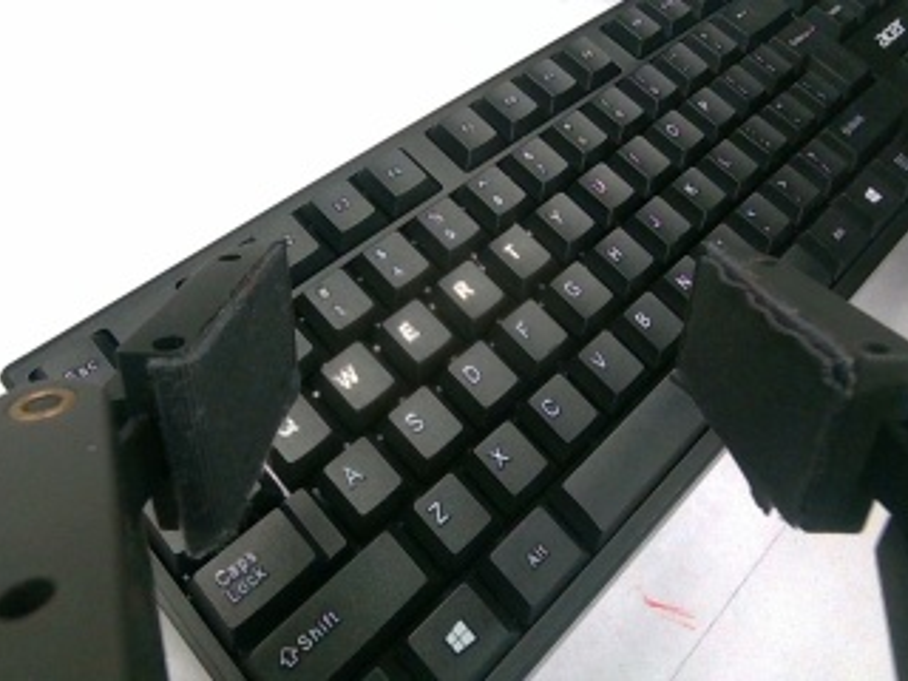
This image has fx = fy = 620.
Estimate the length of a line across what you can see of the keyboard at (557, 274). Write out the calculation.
Real size ≈ 13.0 cm
Opposite edges: (454, 103), (687, 489)
Size in pixels = sqrt((687 - 454)^2 + (489 - 103)^2) = 451 px
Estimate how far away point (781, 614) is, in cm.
15.5
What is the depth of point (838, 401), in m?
0.074
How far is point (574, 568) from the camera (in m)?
0.137
